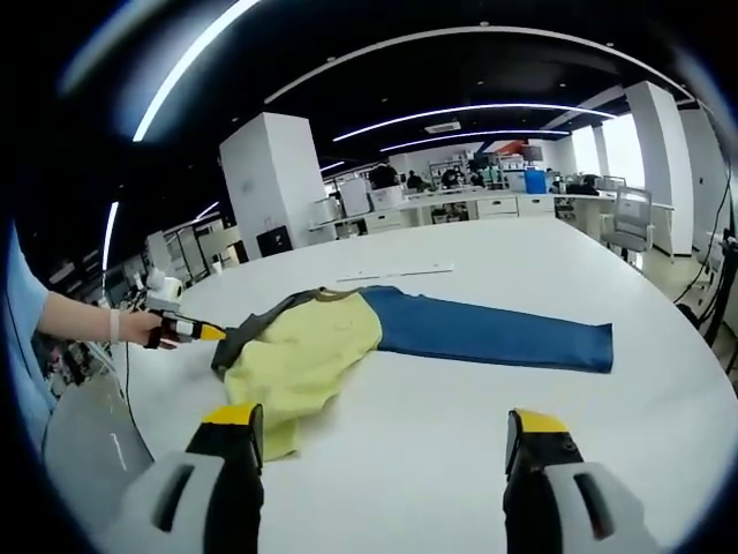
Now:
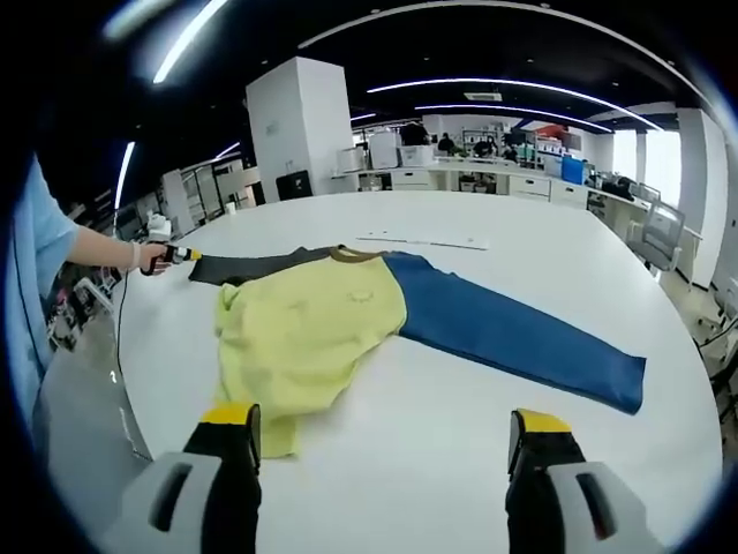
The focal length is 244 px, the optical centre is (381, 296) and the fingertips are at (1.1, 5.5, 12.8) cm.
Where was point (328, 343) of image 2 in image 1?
[317, 363]
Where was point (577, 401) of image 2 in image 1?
[547, 373]
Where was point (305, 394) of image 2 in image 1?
[300, 399]
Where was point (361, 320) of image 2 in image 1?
[344, 342]
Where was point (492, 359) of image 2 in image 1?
[463, 354]
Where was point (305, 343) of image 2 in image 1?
[297, 365]
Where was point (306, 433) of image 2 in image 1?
[304, 435]
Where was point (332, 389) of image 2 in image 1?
[324, 394]
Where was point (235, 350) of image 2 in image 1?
[238, 379]
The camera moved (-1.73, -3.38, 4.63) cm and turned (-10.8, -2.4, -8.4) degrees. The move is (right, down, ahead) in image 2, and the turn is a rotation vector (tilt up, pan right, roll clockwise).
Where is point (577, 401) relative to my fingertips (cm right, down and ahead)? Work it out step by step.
Match in image 1: (547, 373)
Lens distortion: too large to triangulate
Depth by eye ≈ 15.3 cm
Right of the camera ≈ 17.8 cm
Down from the camera ≈ 9.5 cm
Offset = (right, down, depth) - fingertips = (17.8, 9.5, 15.3) - (1.1, 5.5, 12.8) = (16.7, 4.0, 2.5) cm
If I closed now, would that point be between the fingertips? no
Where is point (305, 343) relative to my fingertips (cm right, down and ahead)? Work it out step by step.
Match in image 1: (297, 365)
Lens distortion: too large to triangulate
Depth by eye ≈ 26.0 cm
Right of the camera ≈ -8.5 cm
Down from the camera ≈ 5.2 cm
Offset = (right, down, depth) - fingertips = (-8.5, 5.2, 26.0) - (1.1, 5.5, 12.8) = (-9.6, -0.3, 13.2) cm
If I closed now, would that point be between the fingertips? no
